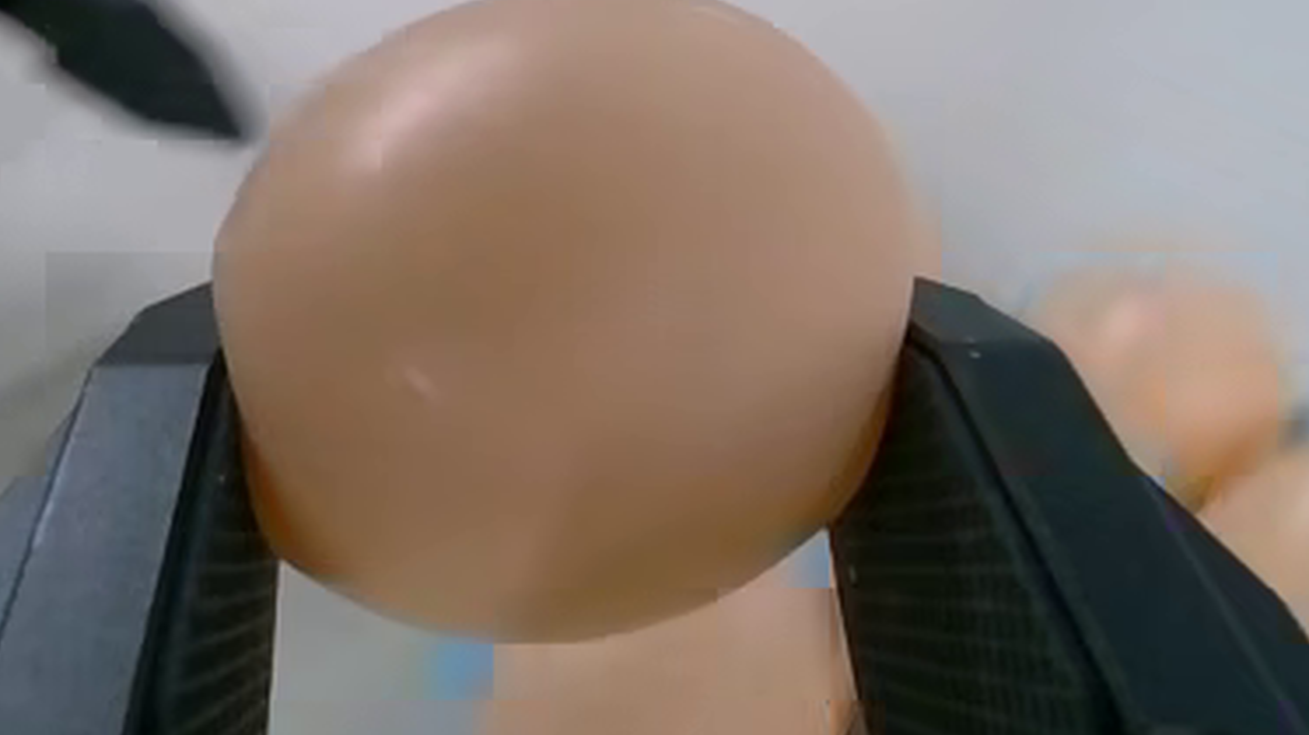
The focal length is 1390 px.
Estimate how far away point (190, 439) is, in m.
0.072
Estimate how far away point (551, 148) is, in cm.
7.6
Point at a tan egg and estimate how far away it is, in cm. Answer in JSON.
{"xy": [568, 267], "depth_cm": 7.3}
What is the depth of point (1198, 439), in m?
0.200
